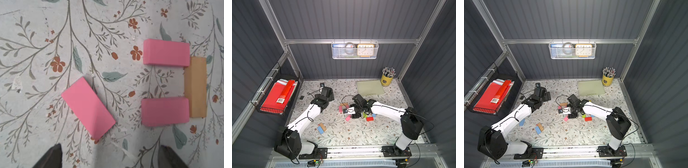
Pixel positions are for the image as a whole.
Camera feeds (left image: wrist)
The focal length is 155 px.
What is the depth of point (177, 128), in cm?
21.2
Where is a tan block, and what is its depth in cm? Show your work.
Location: (194, 86)
Endpoints: (184, 86), (206, 86)
Size in the image = 206 - 184 = 22 px
Actual size ≈ 2.9 cm
Distance = focal length * actual size / size in the image = 155 * 2.9 / 22 = 20.4 cm
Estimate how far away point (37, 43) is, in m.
0.17
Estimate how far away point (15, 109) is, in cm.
15.9
